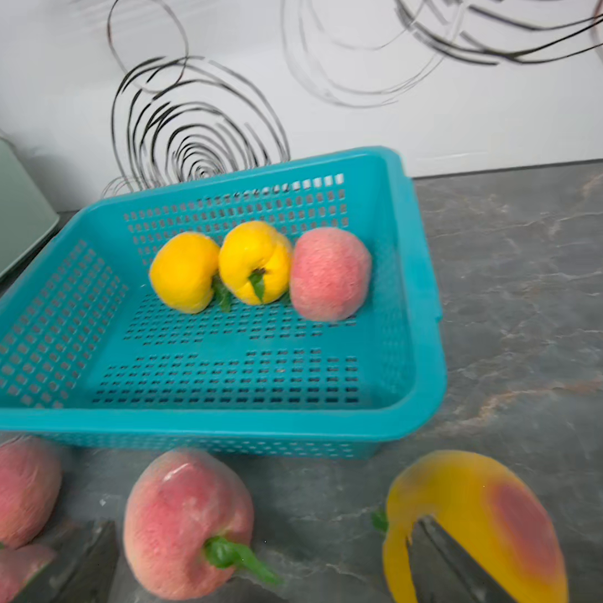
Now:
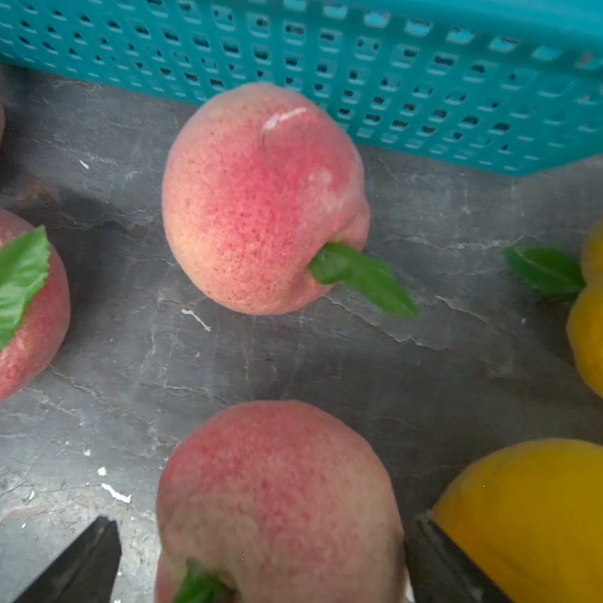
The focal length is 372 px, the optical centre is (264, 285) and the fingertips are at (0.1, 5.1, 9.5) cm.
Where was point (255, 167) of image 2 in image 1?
[156, 504]
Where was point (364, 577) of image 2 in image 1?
out of view
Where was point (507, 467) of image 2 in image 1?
out of view
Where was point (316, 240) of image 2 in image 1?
[194, 539]
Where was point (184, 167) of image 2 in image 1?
[130, 507]
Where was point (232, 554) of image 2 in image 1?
out of view
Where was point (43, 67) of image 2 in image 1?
[87, 445]
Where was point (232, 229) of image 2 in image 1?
[146, 541]
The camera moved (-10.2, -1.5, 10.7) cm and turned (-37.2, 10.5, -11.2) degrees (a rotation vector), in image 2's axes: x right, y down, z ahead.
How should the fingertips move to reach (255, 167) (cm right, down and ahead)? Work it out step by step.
Match in image 1: (156, 504)
Lens distortion: small
Corrected for the turn = (156, 504) rotated by (37.2, -10.5, 11.2) degrees = (78, 218)
Parallax in x = 78 - 255 = -177 px
Pixels from centre = 78 - 264 = -186 px
Depth = (focal length * move right - pixels from centre * move ahead) / parallax = (372 * (-10.2) - (-186) * 10.7) / (-177) = (-3794.4 - (-1990.2)) / (-177) = -1804.2 / (-177) = 10.2 cm
Right of the camera: about -0.2 cm
Down from the camera: about -3.0 cm
Offset = (right, down, depth) - fingertips = (-0.2, -3.0, 10.2) - (0.1, 5.1, 9.5) = (-0.3, -8.1, 0.7) cm
Between the fingers? no
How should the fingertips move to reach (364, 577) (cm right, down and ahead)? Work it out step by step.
Match in image 1: out of view, so can't triangulate
Estimated depth: about 8.5 cm
Right of the camera: about 2.3 cm
Down from the camera: about 6.3 cm
Offset = (right, down, depth) - fingertips = (2.3, 6.3, 8.5) - (0.1, 5.1, 9.5) = (2.2, 1.2, -1.0) cm
Between the fingers? maybe
